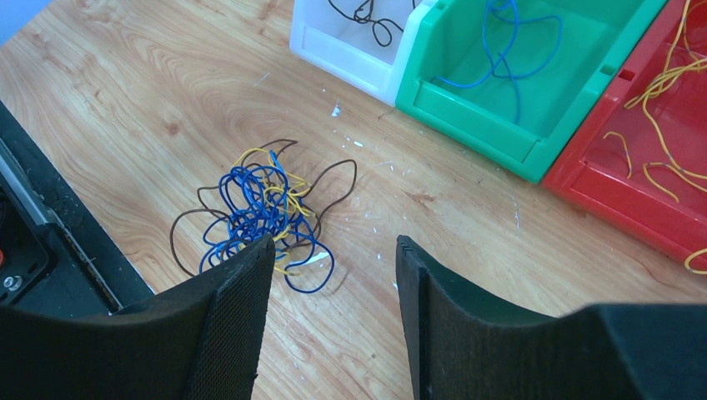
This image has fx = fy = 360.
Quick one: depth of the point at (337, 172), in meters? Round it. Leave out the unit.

0.31

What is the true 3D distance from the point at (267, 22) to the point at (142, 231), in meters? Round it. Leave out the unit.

0.25

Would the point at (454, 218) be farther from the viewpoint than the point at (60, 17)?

no

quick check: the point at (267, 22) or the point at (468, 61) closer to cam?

point at (468, 61)

